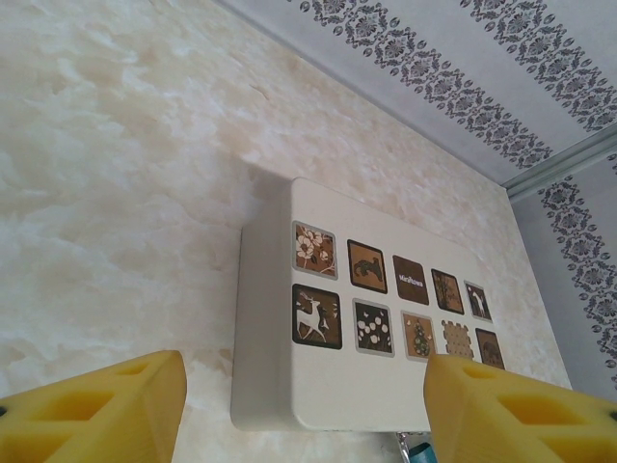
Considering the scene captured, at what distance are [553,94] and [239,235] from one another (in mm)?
631

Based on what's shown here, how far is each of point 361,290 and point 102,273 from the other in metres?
0.184

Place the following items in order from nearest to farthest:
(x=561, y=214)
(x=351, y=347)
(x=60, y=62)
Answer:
(x=351, y=347)
(x=60, y=62)
(x=561, y=214)

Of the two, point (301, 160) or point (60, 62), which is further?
point (301, 160)

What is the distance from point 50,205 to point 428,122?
630 millimetres

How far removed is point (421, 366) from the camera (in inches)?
11.30

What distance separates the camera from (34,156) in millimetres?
268

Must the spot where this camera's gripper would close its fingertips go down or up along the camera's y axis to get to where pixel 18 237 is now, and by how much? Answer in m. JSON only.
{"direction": "up", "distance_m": 0.032}

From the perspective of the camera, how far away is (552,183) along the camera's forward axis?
791mm

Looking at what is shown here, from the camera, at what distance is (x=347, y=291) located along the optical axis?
274mm

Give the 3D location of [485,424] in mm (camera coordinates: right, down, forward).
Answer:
(32, 33, 65)

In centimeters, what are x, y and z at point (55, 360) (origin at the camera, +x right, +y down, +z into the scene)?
(-14.9, 7.6, 22.6)

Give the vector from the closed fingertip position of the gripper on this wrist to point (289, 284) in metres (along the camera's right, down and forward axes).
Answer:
(-0.009, -0.002, 0.154)

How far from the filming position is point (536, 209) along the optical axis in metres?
0.804

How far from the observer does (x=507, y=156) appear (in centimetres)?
78.1

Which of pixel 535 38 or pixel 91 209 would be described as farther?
pixel 535 38

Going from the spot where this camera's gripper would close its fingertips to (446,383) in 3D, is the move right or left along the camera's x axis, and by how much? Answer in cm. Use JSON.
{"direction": "right", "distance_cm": 3.1}

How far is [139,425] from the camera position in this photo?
2.76 inches

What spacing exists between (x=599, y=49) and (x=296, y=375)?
696 millimetres

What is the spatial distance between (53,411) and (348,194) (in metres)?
0.420

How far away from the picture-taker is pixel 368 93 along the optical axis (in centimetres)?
64.3

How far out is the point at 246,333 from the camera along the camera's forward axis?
0.936 feet

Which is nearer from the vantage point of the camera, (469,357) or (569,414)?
(569,414)

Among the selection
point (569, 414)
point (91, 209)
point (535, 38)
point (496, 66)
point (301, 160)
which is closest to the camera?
point (569, 414)

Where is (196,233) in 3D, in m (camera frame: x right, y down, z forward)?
(-0.089, -0.001, 0.319)

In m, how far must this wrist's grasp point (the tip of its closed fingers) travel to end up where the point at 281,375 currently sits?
0.142

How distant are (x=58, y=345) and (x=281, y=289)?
0.463 feet
